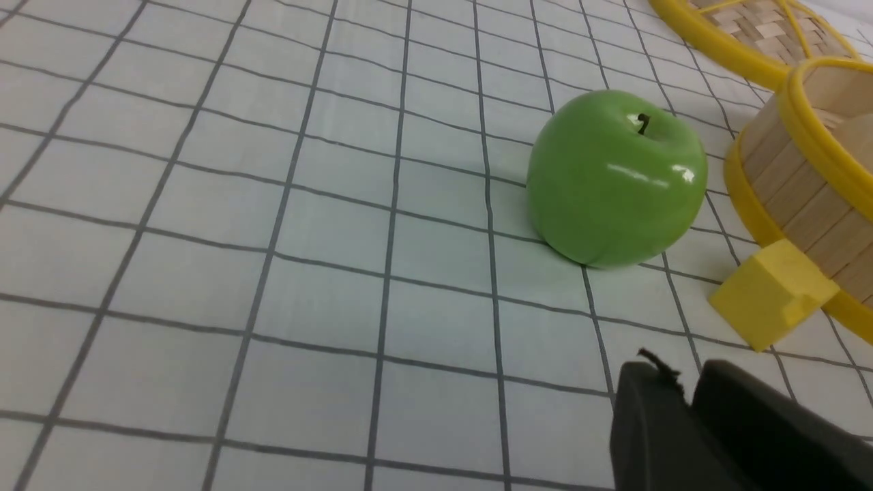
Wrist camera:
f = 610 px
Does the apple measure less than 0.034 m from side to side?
no
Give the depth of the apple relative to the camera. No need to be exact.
about 0.25 m
